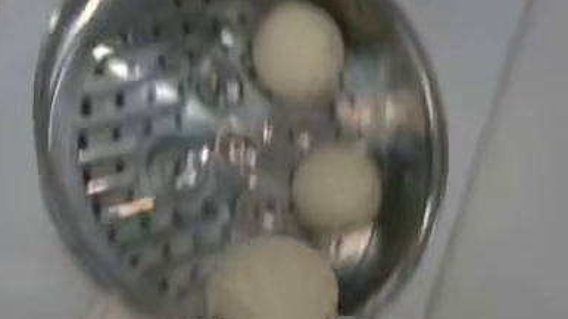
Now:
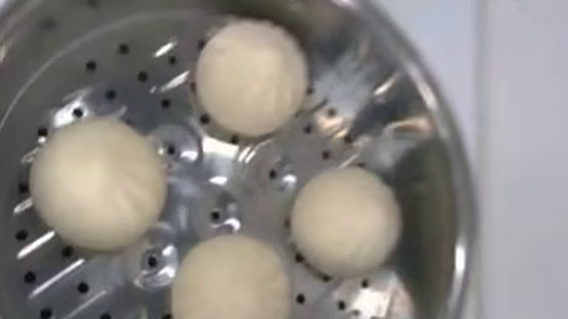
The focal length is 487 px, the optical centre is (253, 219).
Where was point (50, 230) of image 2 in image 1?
[108, 113]
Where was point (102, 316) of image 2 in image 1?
[127, 194]
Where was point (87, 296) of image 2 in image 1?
[120, 176]
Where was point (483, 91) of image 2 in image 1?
[487, 138]
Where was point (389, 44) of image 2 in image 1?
[414, 60]
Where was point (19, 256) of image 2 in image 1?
[79, 123]
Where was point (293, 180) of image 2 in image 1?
[307, 141]
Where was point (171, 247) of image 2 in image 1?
[195, 159]
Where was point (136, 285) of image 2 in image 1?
[159, 178]
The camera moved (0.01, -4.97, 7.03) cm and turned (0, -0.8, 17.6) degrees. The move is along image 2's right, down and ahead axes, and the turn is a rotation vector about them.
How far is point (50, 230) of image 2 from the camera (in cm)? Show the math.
Same point in image 1: (108, 113)
Lens distortion: small
Without the rotation = (108, 113) rotated by (0, 0.8, -17.6) degrees = (90, 161)
Parallax in y = 161 - 230 = -69 px
Pixels from centre = 161 - 219 = -58 px
Depth = (focal length * move down - pixels from centre * move ahead) / parallax = (487 * (-4.97) - (-58) * 7.03) / (-69) = (-2420.39 - (-407.74)) / (-69) = -2012.65 / (-69) = 29.2 cm
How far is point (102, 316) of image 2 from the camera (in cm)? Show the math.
Same point in image 1: (127, 194)
Lens distortion: small
Without the rotation = (127, 194) rotated by (0, 0.8, -17.6) degrees = (132, 232)
Parallax in y = 232 - 316 = -84 px
Pixels from centre = 232 - 219 = 13 px
Depth = (focal length * move down - pixels from centre * move ahead) / parallax = (487 * (-4.97) - 13 * 7.03) / (-84) = (-2420.39 - 91.39) / (-84) = -2511.78 / (-84) = 29.9 cm
